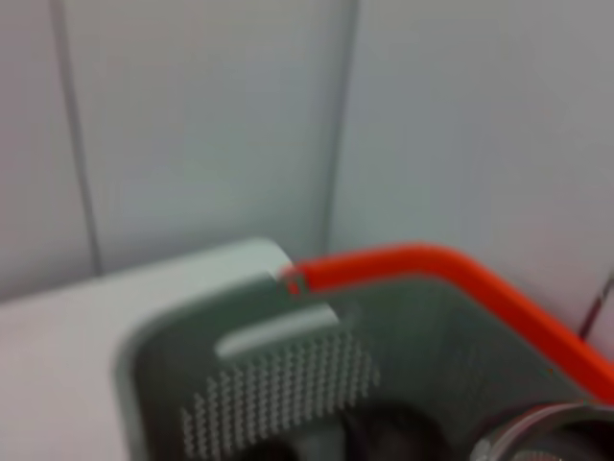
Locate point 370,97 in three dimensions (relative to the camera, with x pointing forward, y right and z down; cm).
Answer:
(63.7, 6.3, -14.8)

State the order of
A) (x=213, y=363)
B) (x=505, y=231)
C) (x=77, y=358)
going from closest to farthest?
1. (x=213, y=363)
2. (x=505, y=231)
3. (x=77, y=358)

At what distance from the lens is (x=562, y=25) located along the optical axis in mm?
397

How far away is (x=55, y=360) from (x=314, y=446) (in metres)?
0.270

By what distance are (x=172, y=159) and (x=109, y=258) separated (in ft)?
0.486

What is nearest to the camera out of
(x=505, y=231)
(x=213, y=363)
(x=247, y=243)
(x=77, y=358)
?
(x=213, y=363)

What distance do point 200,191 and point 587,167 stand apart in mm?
455

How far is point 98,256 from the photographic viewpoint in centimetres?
69.9

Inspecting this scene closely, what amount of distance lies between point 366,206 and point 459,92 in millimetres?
214

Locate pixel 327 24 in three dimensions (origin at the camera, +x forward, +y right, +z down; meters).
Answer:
(0.658, 0.016, -0.234)

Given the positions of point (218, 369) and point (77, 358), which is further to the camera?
point (77, 358)

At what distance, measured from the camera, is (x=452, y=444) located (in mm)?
488

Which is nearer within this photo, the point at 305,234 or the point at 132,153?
the point at 132,153

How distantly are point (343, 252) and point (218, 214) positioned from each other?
0.572 feet

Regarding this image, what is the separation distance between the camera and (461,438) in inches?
18.75

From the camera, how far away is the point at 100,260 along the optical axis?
0.704 m

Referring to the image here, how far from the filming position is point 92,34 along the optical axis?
1.812 ft

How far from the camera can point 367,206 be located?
691 mm

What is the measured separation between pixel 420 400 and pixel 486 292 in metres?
0.138

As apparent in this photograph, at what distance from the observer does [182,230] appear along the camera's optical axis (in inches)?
28.88

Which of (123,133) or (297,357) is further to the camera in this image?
(123,133)

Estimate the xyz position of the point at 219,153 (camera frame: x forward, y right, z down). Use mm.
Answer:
(692, -112, -94)

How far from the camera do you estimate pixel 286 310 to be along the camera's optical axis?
415 mm
